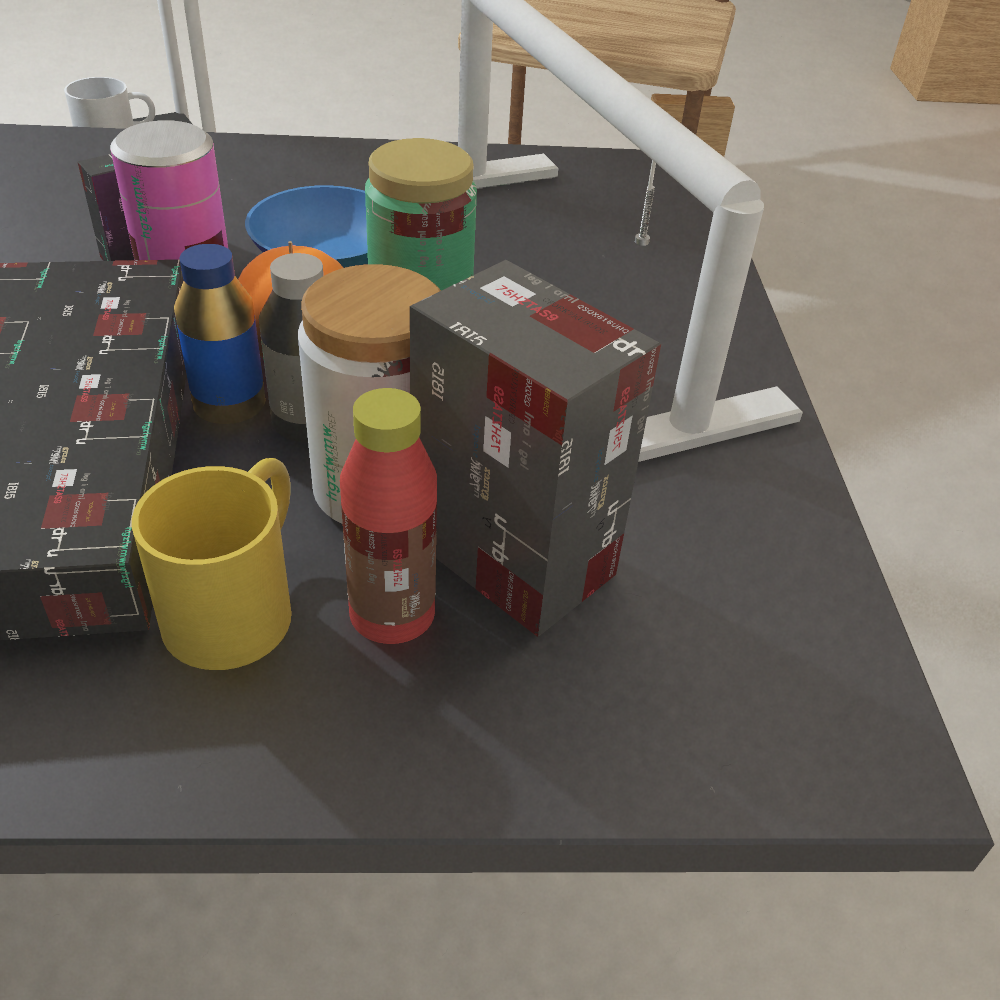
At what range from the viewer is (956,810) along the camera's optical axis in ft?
1.559

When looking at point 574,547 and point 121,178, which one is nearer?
point 574,547

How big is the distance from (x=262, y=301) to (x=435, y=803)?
13.63 inches

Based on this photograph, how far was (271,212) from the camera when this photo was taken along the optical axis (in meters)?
0.812

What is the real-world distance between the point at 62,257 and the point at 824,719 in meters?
0.649

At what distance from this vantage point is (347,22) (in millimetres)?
3030

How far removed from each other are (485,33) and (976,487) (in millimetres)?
1172

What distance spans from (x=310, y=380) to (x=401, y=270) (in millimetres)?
78

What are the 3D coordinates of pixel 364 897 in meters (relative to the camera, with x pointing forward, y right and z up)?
(1.077, -0.144, -0.423)

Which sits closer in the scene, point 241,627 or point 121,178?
point 241,627

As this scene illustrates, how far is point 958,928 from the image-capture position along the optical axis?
3.569 feet

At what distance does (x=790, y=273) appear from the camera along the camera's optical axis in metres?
2.087

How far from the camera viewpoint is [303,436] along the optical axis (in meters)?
0.639

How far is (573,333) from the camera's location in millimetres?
467

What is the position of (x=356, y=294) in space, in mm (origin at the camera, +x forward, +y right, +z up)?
(524, -74, 106)

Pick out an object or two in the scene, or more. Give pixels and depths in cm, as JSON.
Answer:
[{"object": "jar", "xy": [422, 209], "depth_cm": 65.4}, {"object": "bottle", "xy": [218, 337], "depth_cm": 60.7}]

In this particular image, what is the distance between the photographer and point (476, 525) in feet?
1.729

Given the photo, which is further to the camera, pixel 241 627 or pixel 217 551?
pixel 217 551
